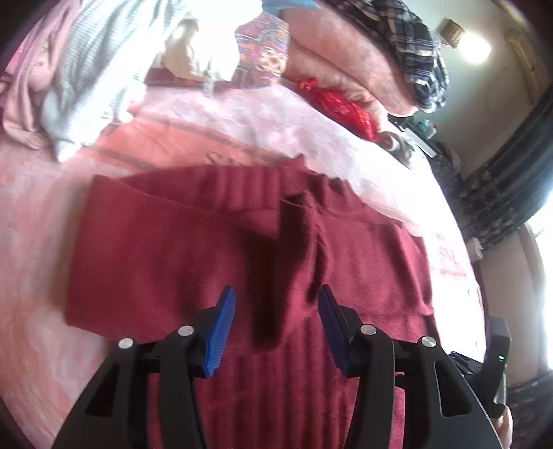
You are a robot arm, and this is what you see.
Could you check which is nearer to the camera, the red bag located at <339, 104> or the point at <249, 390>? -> the point at <249, 390>
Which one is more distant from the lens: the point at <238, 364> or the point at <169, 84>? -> the point at <169, 84>
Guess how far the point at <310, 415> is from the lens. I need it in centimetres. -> 16 centimetres
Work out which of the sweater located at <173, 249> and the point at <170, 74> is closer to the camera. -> the sweater located at <173, 249>
